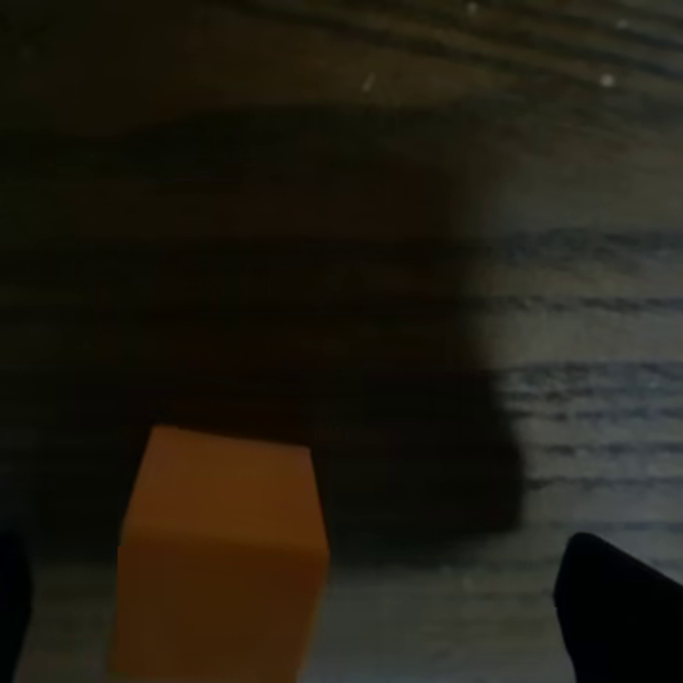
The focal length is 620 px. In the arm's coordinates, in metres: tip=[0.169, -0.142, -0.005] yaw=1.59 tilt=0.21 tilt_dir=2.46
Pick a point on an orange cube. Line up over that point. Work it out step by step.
Orange cube: pixel (219, 551)
Where the gripper would land: (287, 570)
Error right in the image ~ -0.010 m
Error up in the image ~ 0.014 m
Image right, in the arm's axes = (cos(yaw), sin(yaw)) = (cos(1.59), sin(1.59)) = (-0.019, 1.000)
Image up, in the arm's axes = (-sin(yaw), cos(yaw)) = (-1.000, -0.019)
Move = error right * image right + error up * image up = -0.010 * (-0.019, 1.000) + 0.014 * (-1.000, -0.019) = (-0.014, -0.010) m
Target = tip + move = (0.169, -0.142) + (-0.014, -0.010) = (0.155, -0.152) m
Length of the move = sqrt((-0.014)**2 + (-0.010)**2) = 0.017 m
Already lined up (within 0.02 m)? 0.017 < 0.02, so yes
